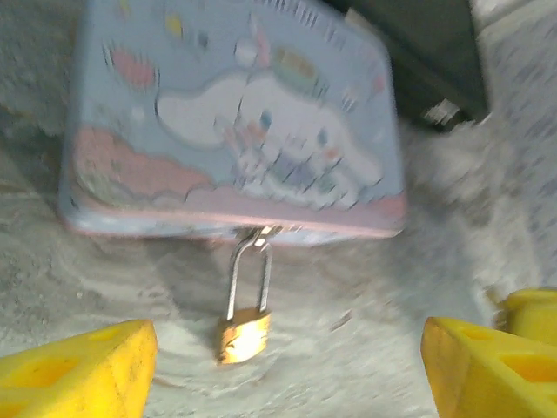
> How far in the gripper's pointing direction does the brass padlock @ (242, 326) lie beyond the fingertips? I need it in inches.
2.7 inches
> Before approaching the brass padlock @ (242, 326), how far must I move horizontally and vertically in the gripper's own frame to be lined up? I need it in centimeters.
left: 2.4 centimeters, then down: 6.3 centimeters
